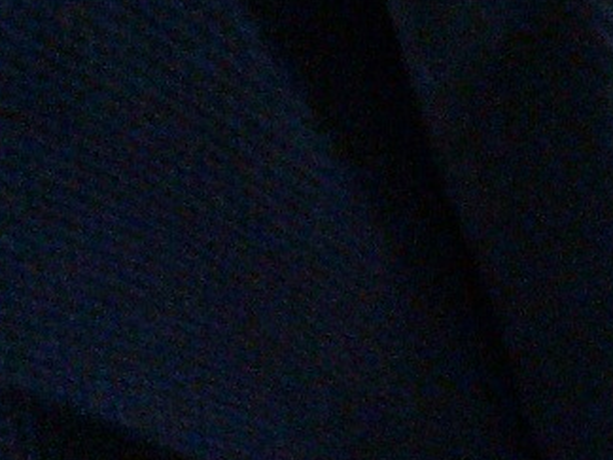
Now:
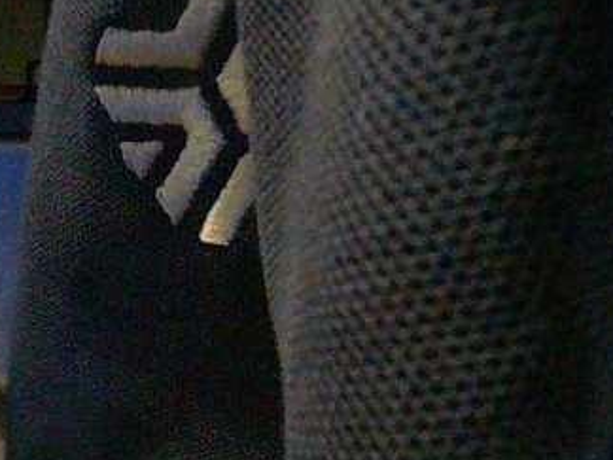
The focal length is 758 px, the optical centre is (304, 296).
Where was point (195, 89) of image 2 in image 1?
out of view
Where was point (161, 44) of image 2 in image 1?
out of view
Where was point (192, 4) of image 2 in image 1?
out of view
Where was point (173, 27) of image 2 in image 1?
out of view
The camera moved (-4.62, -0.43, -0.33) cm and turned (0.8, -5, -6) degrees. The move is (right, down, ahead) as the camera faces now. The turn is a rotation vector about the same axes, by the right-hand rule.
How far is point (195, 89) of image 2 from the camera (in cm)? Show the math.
In image 1: out of view, so can't triangulate
Estimated depth ≈ 8.7 cm
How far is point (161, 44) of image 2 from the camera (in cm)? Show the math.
In image 1: out of view, so can't triangulate
Estimated depth ≈ 8.6 cm
